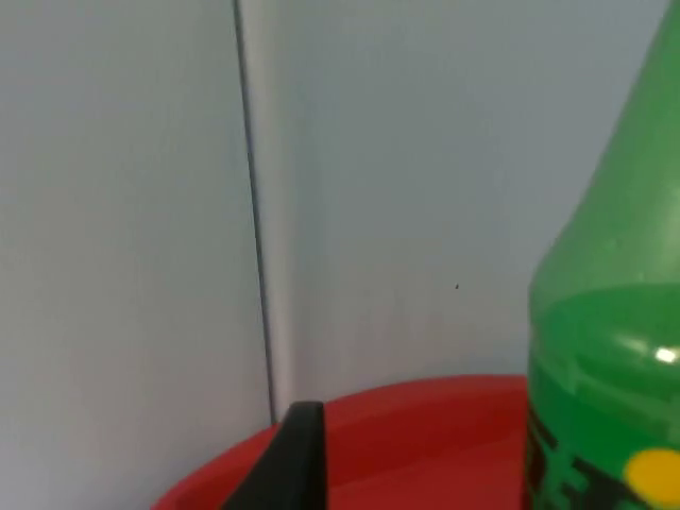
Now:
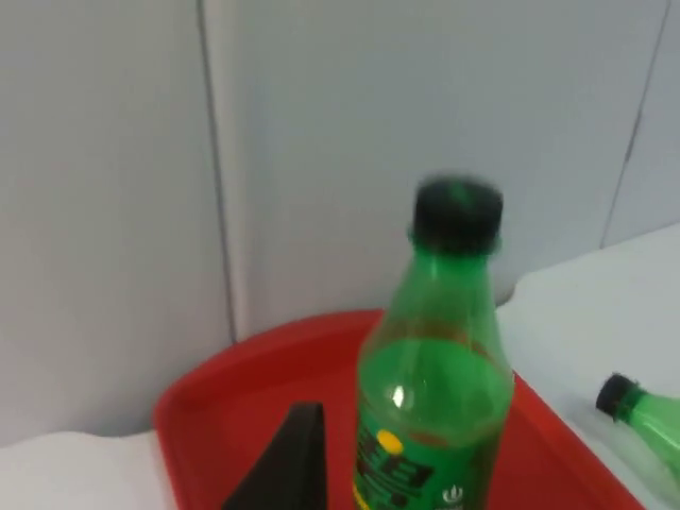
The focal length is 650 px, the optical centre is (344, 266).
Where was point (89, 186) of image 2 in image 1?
[36, 138]
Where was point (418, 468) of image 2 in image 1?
out of view
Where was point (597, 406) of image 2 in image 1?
out of view
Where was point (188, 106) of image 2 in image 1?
[190, 20]
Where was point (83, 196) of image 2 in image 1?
[26, 153]
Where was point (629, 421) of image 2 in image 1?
out of view
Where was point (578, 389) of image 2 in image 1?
out of view
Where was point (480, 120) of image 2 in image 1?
[604, 94]
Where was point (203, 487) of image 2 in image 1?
out of view
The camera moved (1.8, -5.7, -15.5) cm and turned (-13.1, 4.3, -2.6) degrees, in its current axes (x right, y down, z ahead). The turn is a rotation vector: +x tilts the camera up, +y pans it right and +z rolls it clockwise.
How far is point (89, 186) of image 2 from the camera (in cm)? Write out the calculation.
Match in image 1: (36, 138)
Lens distortion: small
Without the rotation = (36, 138) rotated by (13.1, -4.3, 2.6) degrees = (-44, -53)
Parallax in y = -53 − 186 = -239 px
Pixels from centre = -53 − 266 = -319 px
Depth = (focal length × move down − pixels from centre × move ahead) / parallax = (650 × (-5.7) − (-319) × (-15.5)) / (-239) = (-3705 − 4944.5) / (-239) = -8649.5 / (-239) = 36.2 cm
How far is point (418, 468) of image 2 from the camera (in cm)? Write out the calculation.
Match in image 1: out of view, so can't triangulate
Depth ≈ 24.6 cm
